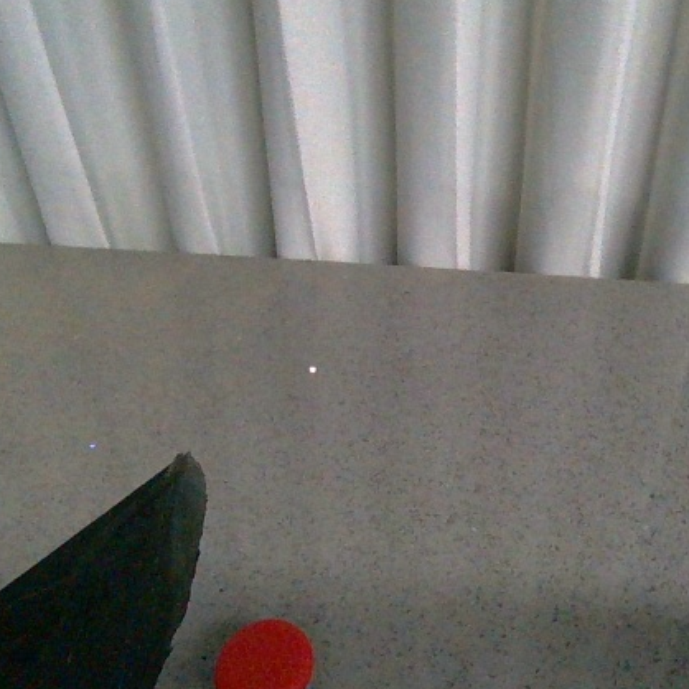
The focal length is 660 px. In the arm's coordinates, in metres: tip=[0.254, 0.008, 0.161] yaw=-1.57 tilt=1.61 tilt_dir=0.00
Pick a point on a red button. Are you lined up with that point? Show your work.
Red button: at (264, 670)
Going straight down, the gripper lands: below the image
Offset right in the image ≈ -0.059 m
Offset up in the image ≈ 0.084 m
Image right, in the arm's axes = (cos(yaw), sin(yaw)) = (cos(-1.57), sin(-1.57)) = (0.001, -1.000)
Image up, in the arm's axes = (-sin(yaw), cos(yaw)) = (1.000, 0.001)
Move = offset right × image right + offset up × image up = -0.059 × (0.001, -1.000) + 0.084 × (1.000, 0.001) = (0.084, 0.059) m
Goal = tip + move = (0.254, 0.008) + (0.084, 0.059) = (0.338, 0.067) m
Distance to move = √(0.084² + 0.059²) = 0.103 m
Lined up (within 0.02 m)? 0.103 ≥ 0.02, so no
